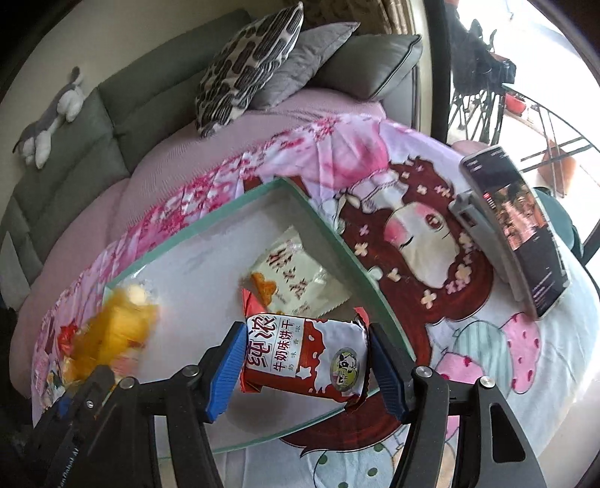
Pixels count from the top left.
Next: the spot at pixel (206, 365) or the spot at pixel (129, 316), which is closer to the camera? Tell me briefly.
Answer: Looks like the spot at pixel (206, 365).
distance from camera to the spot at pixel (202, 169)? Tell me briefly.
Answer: The spot at pixel (202, 169) sits about 38.7 cm away.
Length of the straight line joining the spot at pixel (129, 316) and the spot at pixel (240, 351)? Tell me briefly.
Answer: Around 16.9 cm.
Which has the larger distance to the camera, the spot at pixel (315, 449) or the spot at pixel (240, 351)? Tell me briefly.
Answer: I'd go with the spot at pixel (315, 449).
